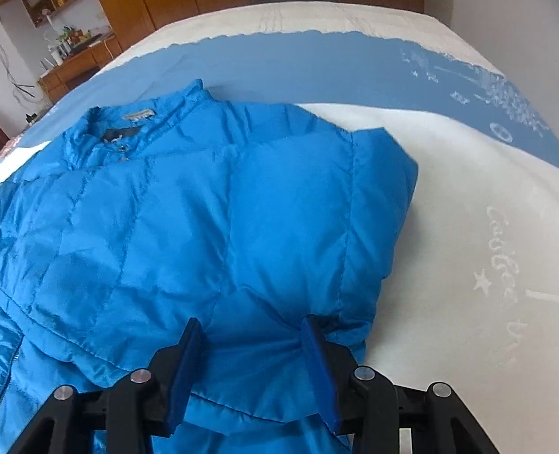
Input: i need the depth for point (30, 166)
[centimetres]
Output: Approximately 23.7 centimeters.
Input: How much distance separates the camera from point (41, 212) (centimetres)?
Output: I'd say 17.2 centimeters.
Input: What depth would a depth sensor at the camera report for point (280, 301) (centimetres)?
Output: Looks like 11.8 centimeters.
